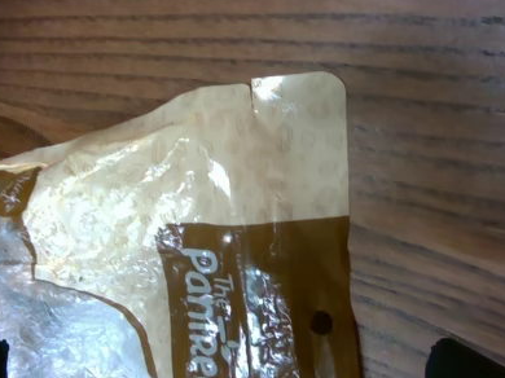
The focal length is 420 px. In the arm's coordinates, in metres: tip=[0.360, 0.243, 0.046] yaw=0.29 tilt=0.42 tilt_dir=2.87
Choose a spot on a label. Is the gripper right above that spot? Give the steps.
Label: pixel (266, 357)
Going straight down, the gripper lands at: (275, 289)
Error right in the picture ≈ -0.002 m
Error up in the picture ≈ -0.024 m
Picture right, in the arm's axes = (cos(yaw), sin(yaw)) = (cos(0.29), sin(0.29)) = (0.958, 0.286)
Picture up, in the arm's axes = (-sin(yaw), cos(yaw)) = (-0.286, 0.958)
Move = error right × picture right + error up × picture up = -0.002 × (0.958, 0.286) + (-0.024) × (-0.286, 0.958) = (0.005, -0.024) m
New position = tip + move = (0.360, 0.243) + (0.005, -0.024) = (0.365, 0.219) m
Length of the move = √(0.005² + (-0.024)²) = 0.025 m
Lined up (within 0.02 m)? 0.025 ≥ 0.02, so no
